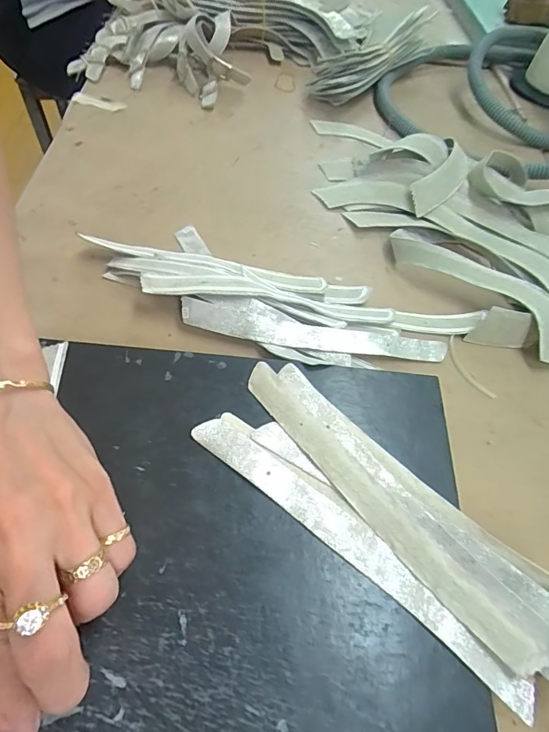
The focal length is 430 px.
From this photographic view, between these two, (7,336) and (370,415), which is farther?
(370,415)

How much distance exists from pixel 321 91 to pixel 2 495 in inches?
20.64

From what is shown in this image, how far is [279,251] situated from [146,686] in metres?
0.299

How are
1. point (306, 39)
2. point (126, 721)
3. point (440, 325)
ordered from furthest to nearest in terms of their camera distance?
point (306, 39) → point (440, 325) → point (126, 721)

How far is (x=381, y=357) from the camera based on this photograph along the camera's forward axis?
30.2 centimetres

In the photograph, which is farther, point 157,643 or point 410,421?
point 410,421

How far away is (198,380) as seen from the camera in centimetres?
25.8

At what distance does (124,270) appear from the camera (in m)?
0.324

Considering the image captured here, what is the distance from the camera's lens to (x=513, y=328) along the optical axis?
31.1cm

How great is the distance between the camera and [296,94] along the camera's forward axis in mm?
518

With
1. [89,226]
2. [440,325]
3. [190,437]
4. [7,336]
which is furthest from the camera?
[89,226]

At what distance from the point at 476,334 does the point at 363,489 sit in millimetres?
167

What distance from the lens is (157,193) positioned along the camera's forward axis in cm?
39.0

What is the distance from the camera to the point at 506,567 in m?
0.197

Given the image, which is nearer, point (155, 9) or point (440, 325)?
point (440, 325)

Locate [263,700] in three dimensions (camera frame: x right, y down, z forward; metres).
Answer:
(-0.005, 0.137, 0.174)

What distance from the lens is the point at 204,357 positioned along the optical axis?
10.53 inches

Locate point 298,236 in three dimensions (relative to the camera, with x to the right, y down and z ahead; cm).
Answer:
(2.1, -11.4, 37.3)

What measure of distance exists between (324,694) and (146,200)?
0.381 metres

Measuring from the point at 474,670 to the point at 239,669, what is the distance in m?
0.102

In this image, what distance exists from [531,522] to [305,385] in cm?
15.7

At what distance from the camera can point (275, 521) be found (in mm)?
214

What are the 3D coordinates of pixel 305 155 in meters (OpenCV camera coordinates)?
(0.033, -0.221, 0.447)
